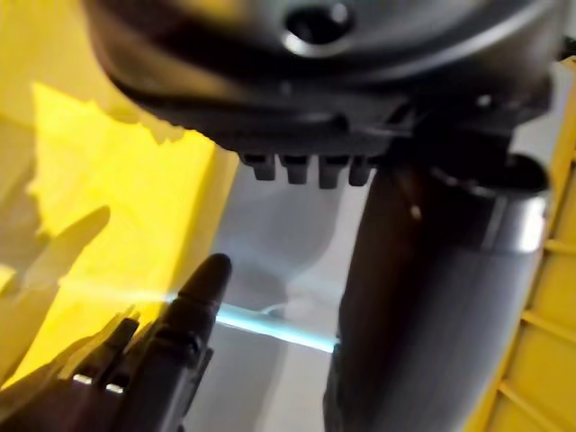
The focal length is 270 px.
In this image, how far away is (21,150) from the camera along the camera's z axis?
0.130m

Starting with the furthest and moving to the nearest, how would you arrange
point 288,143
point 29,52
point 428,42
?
point 29,52
point 288,143
point 428,42

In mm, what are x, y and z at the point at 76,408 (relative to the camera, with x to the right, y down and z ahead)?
(-76, 60, 90)

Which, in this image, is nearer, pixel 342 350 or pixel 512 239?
pixel 512 239

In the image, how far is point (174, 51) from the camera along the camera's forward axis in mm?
42

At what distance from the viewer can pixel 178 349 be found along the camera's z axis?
9.3 cm

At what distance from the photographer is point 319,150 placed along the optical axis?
0.070m

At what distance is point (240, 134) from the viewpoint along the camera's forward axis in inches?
2.48

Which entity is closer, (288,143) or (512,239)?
(512,239)

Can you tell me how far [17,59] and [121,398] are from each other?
0.389 feet

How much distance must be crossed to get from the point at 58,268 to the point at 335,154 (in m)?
0.194

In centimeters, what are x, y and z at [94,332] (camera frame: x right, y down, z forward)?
(-12.5, 6.2, 16.4)

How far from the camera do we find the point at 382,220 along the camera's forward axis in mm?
56

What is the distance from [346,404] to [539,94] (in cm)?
8.2

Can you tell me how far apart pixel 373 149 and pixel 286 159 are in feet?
0.116

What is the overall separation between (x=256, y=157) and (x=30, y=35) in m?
0.087

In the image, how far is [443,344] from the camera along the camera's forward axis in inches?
2.00

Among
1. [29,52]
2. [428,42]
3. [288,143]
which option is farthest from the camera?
[29,52]

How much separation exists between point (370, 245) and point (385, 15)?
0.040 meters

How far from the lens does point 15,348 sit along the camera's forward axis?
0.134 meters

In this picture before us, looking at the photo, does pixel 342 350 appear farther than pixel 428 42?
Yes

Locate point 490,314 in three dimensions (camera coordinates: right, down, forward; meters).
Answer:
(0.034, 0.015, 0.048)

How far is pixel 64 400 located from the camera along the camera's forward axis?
0.300 feet
